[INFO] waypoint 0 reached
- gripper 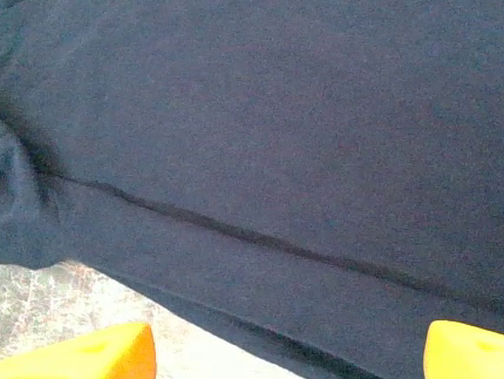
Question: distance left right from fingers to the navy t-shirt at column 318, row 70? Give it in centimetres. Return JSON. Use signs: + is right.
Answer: {"right_cm": 1.5}

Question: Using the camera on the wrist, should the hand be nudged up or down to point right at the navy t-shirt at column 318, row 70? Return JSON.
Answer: {"estimate": "up"}

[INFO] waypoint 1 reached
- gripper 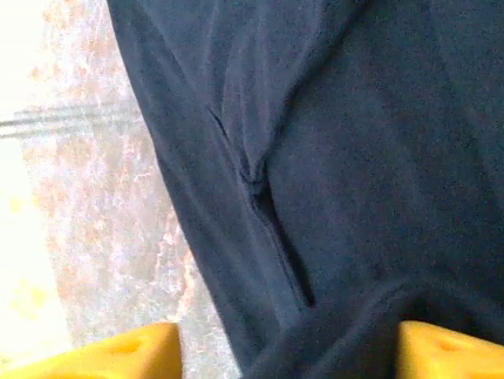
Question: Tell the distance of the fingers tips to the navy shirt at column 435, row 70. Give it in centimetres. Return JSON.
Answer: {"estimate_cm": 7.4}

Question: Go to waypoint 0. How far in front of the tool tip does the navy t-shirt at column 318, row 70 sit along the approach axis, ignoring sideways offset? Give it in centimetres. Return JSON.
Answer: {"estimate_cm": 15.9}

